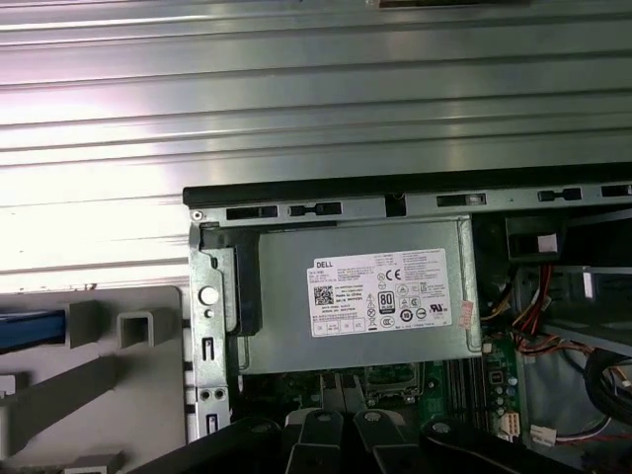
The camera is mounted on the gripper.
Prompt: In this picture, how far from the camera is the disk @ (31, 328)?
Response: 285 millimetres

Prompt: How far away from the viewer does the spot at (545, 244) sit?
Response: 222 millimetres

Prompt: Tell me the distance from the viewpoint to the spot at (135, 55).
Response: 381 millimetres

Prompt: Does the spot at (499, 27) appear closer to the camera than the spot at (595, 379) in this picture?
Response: No

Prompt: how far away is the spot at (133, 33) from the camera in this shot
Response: 383 millimetres

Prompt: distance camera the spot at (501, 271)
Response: 366 millimetres

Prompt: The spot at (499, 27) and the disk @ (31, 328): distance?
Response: 497 millimetres

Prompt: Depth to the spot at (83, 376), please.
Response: 309 millimetres

